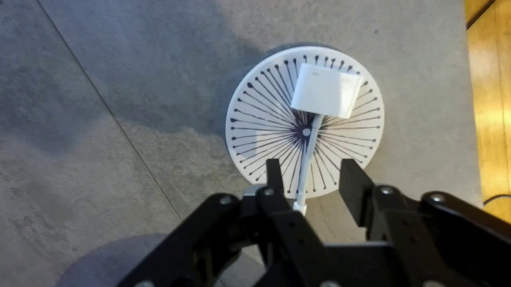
Operator: Hey, how wide's the white block located at (327, 88)? Answer in centimeters. Round it.
Robot: I'd put it at 3 cm.
Operator: Whats the length of the white block located at (327, 88)
Answer in centimeters. Round it.
Robot: It's about 4 cm long.
Operator: Find the depth of the patterned round disc located at (266, 126). Answer in centimeters. Round it.
Robot: It's about 19 cm away.
